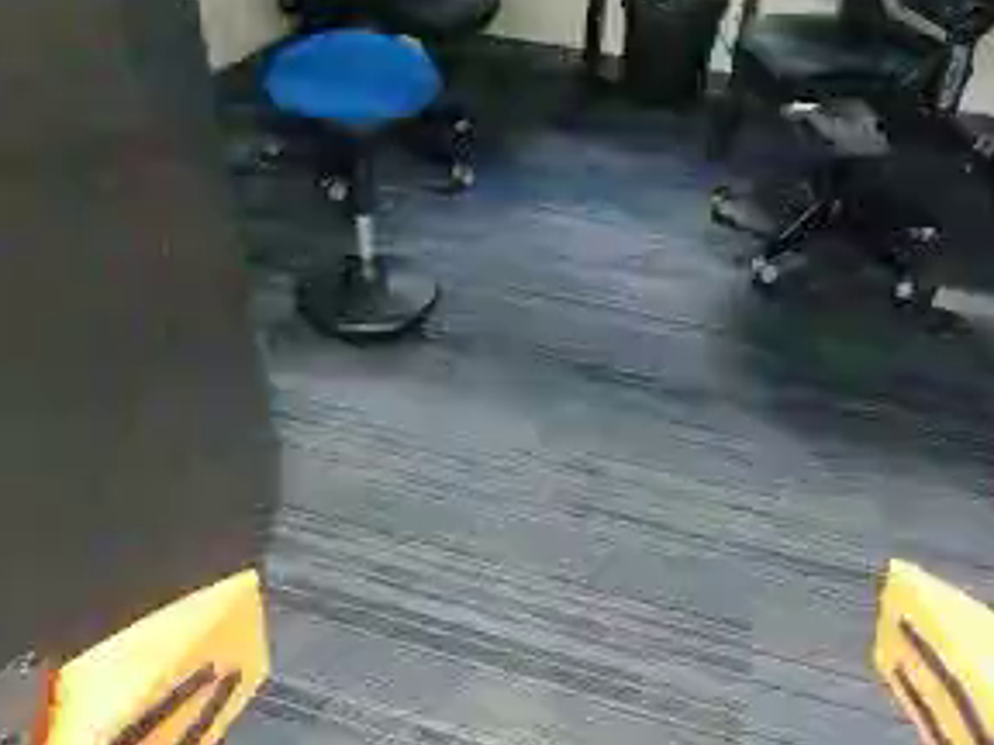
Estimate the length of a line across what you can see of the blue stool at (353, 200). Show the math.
True size: about 60.2 cm
Endpoints: (353, 32), (353, 339)
Size in the image = 339 - 32 = 307 px
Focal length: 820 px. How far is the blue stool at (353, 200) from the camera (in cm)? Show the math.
Distance from the camera = focal length * true size / size in the image = 820 * 60.2 / 307 = 160.8 cm
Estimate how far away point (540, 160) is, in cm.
259.8
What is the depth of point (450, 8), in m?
2.104
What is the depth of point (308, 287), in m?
1.833
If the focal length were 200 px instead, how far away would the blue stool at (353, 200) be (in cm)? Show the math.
Distance from the camera = focal length * true size / size in the image = 200 * 60.2 / 307 = 39.2 cm
